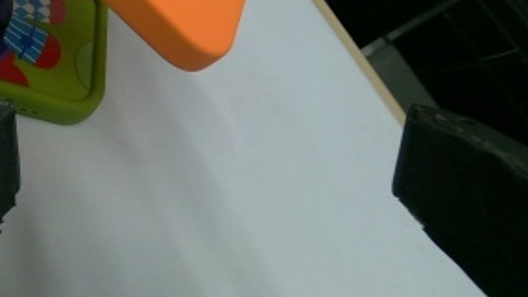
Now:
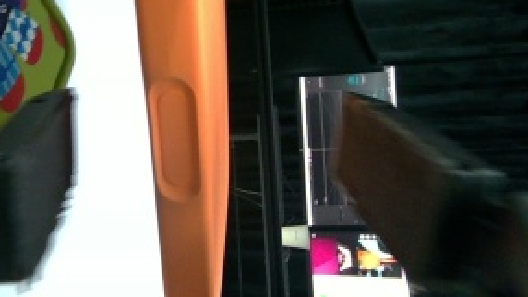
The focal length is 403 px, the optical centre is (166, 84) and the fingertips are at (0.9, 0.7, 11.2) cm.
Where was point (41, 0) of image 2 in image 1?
out of view
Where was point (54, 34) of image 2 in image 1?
out of view
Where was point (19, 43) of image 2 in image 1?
[34, 12]
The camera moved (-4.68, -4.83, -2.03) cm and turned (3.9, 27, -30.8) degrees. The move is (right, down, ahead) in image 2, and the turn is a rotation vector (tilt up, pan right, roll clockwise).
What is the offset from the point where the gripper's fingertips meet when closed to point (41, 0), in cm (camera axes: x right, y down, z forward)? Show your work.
Same point in image 1: out of view, so can't triangulate
Estimated depth ≈ 17.0 cm
Right of the camera = (x - centre x) × depth / focal length = (41 - 166) × 17.0 / 403 = -5.3 cm
Down from the camera = (y - centre y) × depth / focal length = (0 - 84) × 17.0 / 403 = -3.5 cm
From the fingertips = (right, down, depth) - fingertips = (-5.3, -3.5, 17.0) - (0.9, 0.7, 11.2) = (-6.2, -4.2, 5.8) cm
Between the fingers? no
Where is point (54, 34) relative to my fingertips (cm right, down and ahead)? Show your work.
Same point in image 1: out of view, so can't triangulate
Estimated depth ≈ 17.9 cm
Right of the camera = (x - centre x) × depth / focal length = (54 - 166) × 17.9 / 403 = -5.0 cm
Down from the camera = (y - centre y) × depth / focal length = (34 - 84) × 17.9 / 403 = -2.2 cm
From the fingertips = (right, down, depth) - fingertips = (-5.0, -2.2, 17.9) - (0.9, 0.7, 11.2) = (-5.9, -2.9, 6.7) cm
Between the fingers? no
